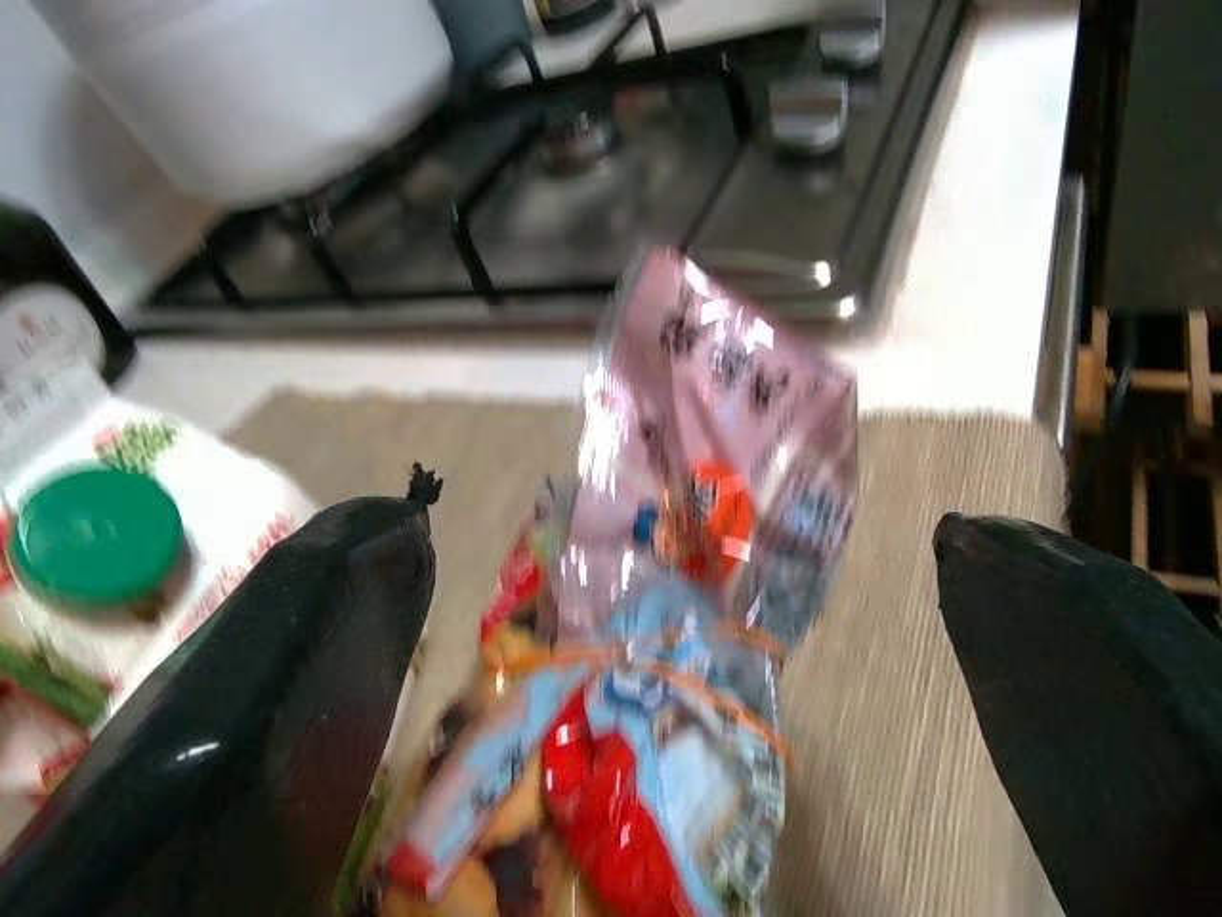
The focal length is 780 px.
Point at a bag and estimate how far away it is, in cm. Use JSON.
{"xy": [697, 631], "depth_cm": 14.4}
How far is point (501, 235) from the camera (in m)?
0.374
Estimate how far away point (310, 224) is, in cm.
43.1
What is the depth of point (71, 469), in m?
0.155
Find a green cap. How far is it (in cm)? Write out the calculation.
Location: (98, 535)
Endpoints: (88, 611), (112, 466)
Size in the image = √((112 − 88)² + (611 − 466)²) = 147 px
Real size ≈ 2.9 cm
Distance from the camera = focal length × real size / size in the image = 780 × 2.9 / 147 = 15.4 cm
